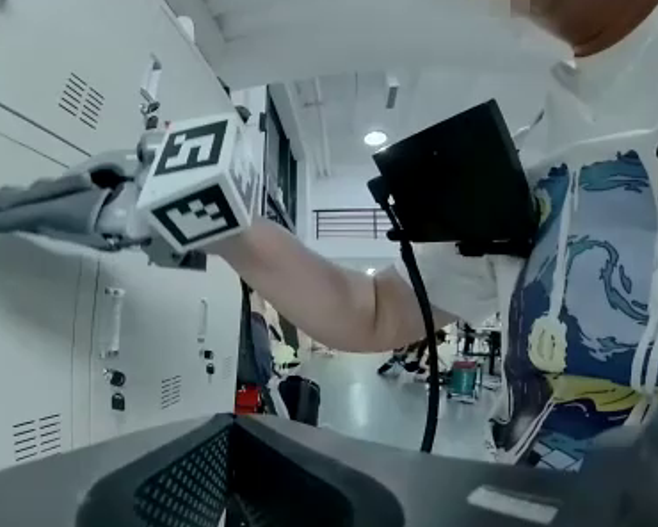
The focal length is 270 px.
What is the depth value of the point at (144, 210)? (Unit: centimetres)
14.9 centimetres.

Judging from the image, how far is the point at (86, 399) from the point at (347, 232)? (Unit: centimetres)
683.8 centimetres.

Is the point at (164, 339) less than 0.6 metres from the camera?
Yep.

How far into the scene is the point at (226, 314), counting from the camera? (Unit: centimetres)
70.7 centimetres.

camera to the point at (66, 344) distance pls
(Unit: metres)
0.209 metres.

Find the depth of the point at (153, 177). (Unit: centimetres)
15.6 centimetres.

